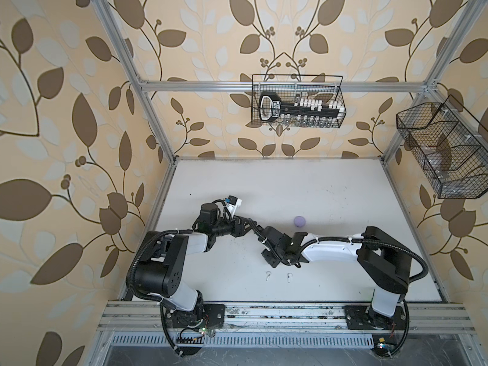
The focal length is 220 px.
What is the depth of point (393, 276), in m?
0.459
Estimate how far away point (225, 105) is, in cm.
101.5
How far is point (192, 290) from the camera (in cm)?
64.7
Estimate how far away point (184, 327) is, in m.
0.731
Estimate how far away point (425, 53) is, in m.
0.845
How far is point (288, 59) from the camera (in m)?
0.867
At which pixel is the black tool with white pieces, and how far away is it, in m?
(271, 107), 0.847 m
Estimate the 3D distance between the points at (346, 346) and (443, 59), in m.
1.060
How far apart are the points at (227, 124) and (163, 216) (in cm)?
52.4
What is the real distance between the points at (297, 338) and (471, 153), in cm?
80.3
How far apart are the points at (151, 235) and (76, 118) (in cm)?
43.5
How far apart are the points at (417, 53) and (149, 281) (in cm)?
112.7
